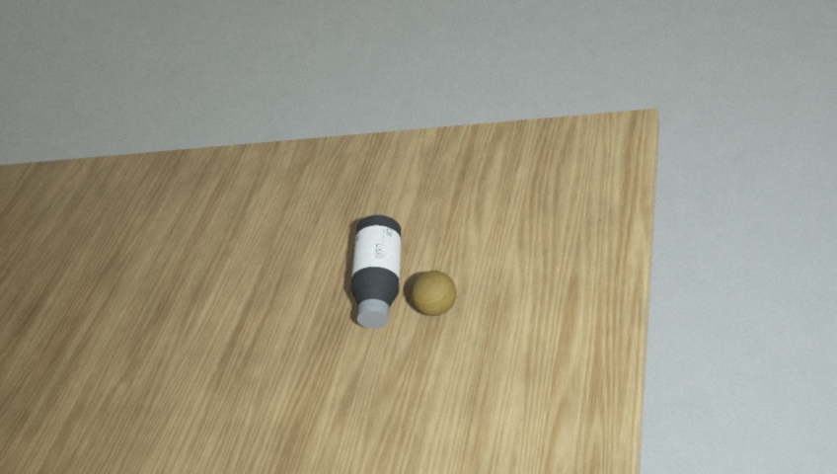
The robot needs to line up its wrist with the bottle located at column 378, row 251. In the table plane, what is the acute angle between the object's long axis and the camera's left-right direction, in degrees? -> approx. 89°
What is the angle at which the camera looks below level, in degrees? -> approx. 46°
